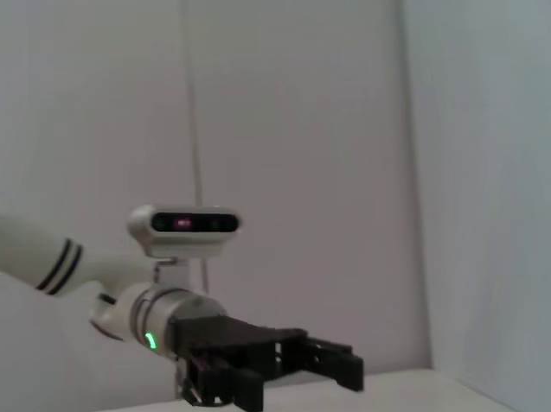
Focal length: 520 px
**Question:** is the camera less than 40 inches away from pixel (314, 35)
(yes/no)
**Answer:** Yes

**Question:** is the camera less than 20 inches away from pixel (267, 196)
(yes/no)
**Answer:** No

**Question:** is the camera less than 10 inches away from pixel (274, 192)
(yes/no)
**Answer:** No

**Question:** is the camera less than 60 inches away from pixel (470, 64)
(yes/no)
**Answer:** Yes

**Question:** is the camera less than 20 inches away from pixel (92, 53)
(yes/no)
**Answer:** No

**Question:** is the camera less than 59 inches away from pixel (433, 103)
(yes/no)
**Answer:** Yes

